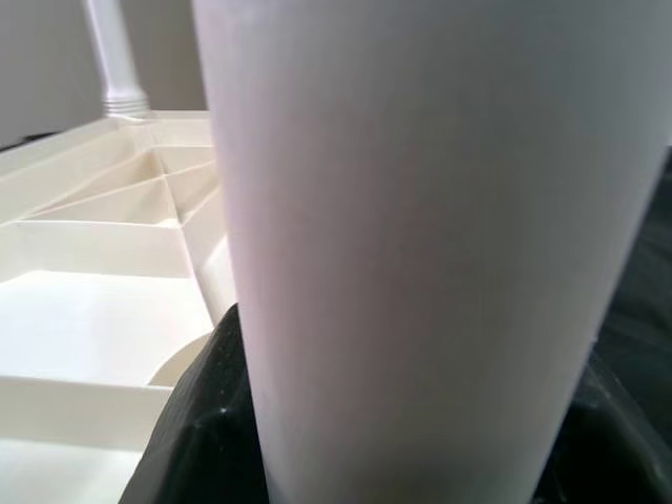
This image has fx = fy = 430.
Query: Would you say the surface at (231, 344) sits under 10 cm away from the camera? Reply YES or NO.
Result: YES
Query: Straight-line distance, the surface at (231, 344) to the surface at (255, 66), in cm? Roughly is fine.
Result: 4
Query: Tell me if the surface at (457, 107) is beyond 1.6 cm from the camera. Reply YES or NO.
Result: YES
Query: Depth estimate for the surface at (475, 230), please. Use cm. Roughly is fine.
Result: 5
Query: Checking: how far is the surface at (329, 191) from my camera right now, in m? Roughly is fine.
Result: 0.05
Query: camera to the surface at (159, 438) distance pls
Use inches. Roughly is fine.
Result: 2
